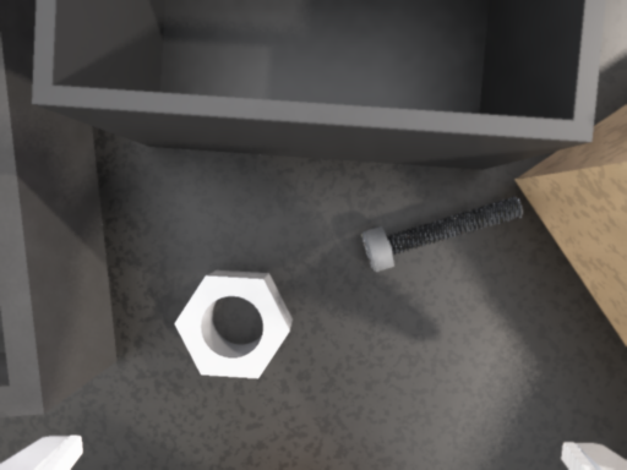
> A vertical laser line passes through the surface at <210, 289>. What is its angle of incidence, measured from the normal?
Roughly 0 deg.
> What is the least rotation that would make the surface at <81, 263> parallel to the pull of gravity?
Roughly 0 deg.
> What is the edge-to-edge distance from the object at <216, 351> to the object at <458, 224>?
Roughly 2.6 centimeters.
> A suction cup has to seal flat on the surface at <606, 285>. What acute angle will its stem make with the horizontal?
Roughly 0 deg.
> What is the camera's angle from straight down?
Roughly 3 deg.
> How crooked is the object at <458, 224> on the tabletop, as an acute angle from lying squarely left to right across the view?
Roughly 17 deg.
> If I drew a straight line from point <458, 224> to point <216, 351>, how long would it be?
Roughly 7.2 centimeters.
